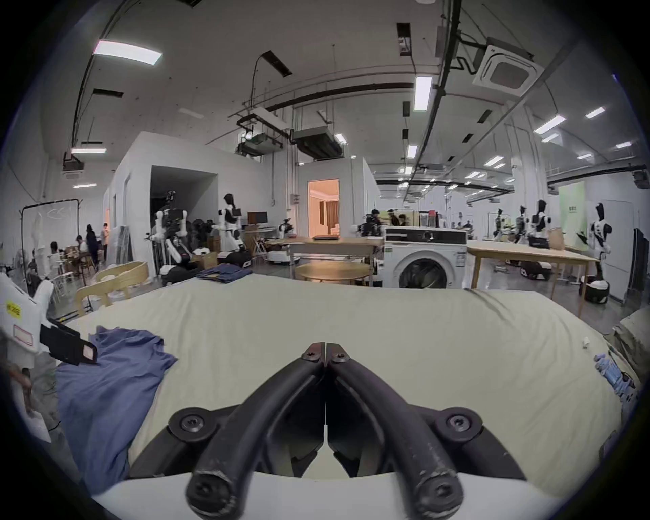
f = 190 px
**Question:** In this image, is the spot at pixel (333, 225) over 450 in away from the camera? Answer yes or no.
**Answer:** No.

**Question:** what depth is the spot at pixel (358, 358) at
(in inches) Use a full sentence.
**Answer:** The spot at pixel (358, 358) is at a depth of 15 in.

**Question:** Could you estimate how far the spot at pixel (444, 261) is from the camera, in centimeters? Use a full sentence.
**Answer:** The spot at pixel (444, 261) is at a depth of 114 cm.

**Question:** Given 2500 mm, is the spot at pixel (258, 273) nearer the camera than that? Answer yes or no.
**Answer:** No.

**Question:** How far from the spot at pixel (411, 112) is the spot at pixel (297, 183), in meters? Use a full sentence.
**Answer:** The spot at pixel (297, 183) and the spot at pixel (411, 112) sit about 5.19 m from each other.

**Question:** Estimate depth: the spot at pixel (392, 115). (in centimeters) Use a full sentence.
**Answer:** The camera is separated from the spot at pixel (392, 115) by 577 cm.

